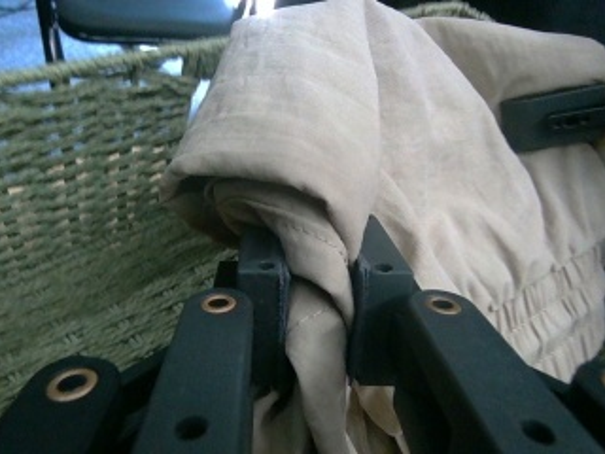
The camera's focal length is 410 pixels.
- depth from camera for the cloth at pixel [360, 171]
I need it in mm.
- 95 mm.
- Farther one, the spot at [231, 127] or the spot at [142, 42]?
- The spot at [142, 42].
- Say the depth of the spot at [108, 222]. I need it in mm.
- 224 mm.
- Give the 3D distance separating the cloth at pixel [360, 171] and the spot at [303, 413]. I need it in mm.
- 53 mm.
- Let me check the distance from the spot at [142, 42] to the spot at [108, 222]. I need it in mm.
- 710 mm.
- distance camera the spot at [84, 212]
I need it in mm.
- 206 mm.
